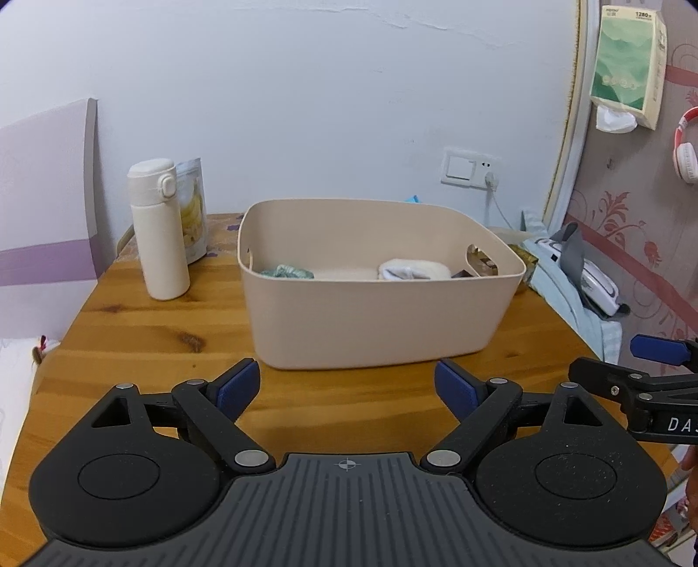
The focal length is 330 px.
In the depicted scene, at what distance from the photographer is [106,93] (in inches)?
17.48

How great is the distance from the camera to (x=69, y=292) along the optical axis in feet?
1.731

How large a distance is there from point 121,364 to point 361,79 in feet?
2.101

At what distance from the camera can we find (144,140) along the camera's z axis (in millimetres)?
530

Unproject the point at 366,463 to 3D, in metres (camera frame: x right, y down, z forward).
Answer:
(0.004, 0.037, 0.060)

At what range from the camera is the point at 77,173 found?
0.450 metres

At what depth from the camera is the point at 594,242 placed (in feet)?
2.291

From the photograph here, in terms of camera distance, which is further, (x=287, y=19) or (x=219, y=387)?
(x=287, y=19)

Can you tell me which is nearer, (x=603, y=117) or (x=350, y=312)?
(x=350, y=312)

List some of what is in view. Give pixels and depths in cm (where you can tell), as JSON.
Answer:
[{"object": "beige rounded-rectangle plastic storage bin", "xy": [376, 323], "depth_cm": 28.2}, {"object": "knotty honey-coloured wooden table", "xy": [144, 331], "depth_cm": 33.4}, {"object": "flip lid", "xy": [158, 231], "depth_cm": 33.8}, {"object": "teal fabric scrunchie", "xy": [287, 271]}]

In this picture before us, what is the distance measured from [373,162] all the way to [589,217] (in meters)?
0.616

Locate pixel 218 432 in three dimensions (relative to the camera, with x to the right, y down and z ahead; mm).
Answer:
(-32, 36, 69)

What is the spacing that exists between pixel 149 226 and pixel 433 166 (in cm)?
61.0

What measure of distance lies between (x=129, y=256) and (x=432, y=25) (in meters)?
0.758

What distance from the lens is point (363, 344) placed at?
0.298 metres

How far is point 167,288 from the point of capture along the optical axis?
38.1cm

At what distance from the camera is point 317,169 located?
65.9 centimetres
